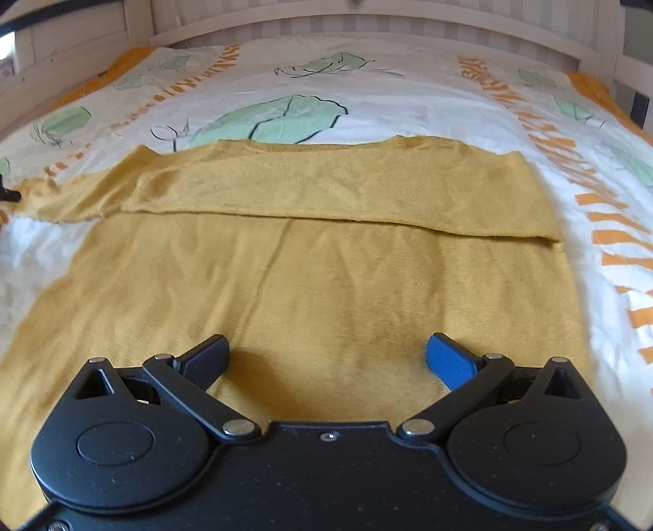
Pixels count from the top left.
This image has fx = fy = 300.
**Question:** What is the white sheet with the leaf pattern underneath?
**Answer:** The white sheet is under the mustard-yellow cloth item.

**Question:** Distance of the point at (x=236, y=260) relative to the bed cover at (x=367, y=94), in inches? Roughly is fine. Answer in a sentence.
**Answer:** I get 17in.

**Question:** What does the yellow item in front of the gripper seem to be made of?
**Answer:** It seems to be made of soft fabric.

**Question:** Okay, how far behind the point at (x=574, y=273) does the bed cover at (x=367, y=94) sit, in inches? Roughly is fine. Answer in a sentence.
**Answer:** Depth difference is 12in.

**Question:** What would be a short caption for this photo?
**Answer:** Gripper over a garment on a bed

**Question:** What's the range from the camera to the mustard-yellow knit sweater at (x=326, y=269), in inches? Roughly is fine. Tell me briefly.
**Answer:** Roughly 7in.

